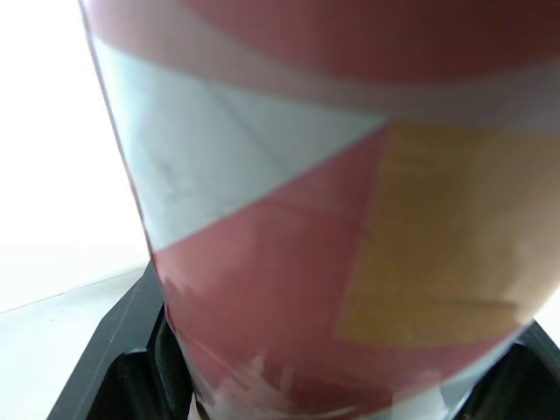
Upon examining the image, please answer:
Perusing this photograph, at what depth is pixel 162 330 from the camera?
0.213 feet

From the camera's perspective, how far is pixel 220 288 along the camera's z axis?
0.06 meters

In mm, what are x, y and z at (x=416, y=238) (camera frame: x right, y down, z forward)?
(21, 4, 54)

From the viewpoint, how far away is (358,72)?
1.94 inches

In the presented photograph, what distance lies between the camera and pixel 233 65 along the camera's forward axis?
0.05 meters

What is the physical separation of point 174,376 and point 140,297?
1.7cm

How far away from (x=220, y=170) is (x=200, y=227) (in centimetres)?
1.2

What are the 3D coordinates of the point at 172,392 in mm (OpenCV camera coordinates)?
(-21, 35, 66)

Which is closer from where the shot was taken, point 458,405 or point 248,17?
point 248,17

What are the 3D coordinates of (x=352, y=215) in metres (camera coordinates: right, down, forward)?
(0.011, 0.001, 0.053)

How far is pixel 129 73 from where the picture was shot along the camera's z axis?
58 millimetres

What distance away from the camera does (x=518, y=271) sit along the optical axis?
5.9cm

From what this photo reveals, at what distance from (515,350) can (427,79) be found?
0.05 meters

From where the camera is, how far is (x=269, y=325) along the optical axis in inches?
2.39

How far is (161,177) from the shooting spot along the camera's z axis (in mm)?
62

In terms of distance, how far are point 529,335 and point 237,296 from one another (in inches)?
2.15

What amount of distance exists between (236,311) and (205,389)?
0.02 m

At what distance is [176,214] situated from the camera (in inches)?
2.48

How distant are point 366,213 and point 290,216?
1.2cm
